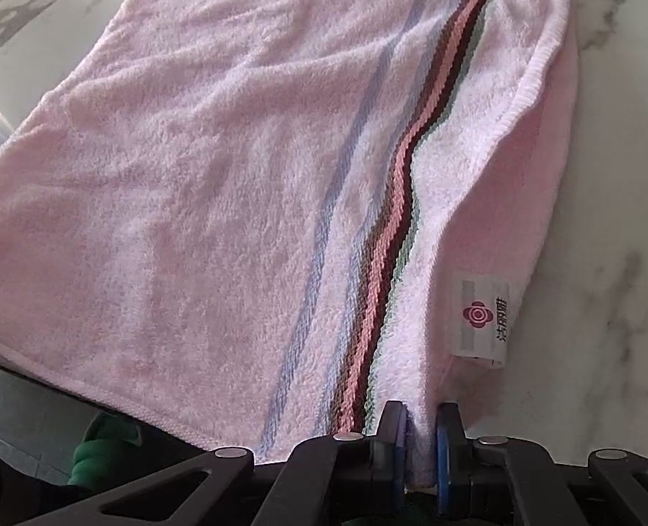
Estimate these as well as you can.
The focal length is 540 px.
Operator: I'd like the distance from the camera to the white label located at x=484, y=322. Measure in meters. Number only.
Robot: 0.157
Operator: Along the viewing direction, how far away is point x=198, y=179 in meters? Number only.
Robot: 0.244
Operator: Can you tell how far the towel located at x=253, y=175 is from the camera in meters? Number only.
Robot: 0.238
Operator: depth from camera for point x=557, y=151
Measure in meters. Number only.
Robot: 0.240
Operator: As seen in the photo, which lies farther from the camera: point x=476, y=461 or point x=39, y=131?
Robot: point x=39, y=131
